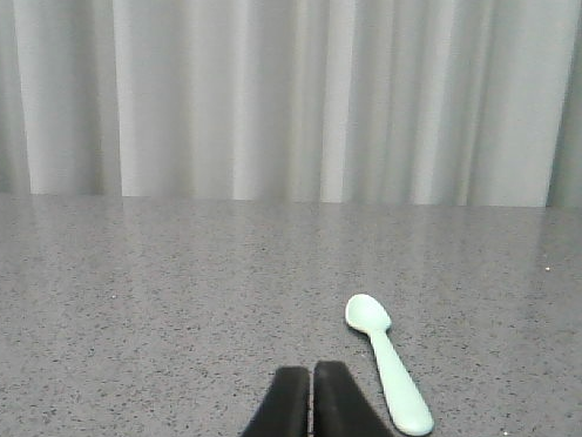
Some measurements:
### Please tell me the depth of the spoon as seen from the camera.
42.5 centimeters.

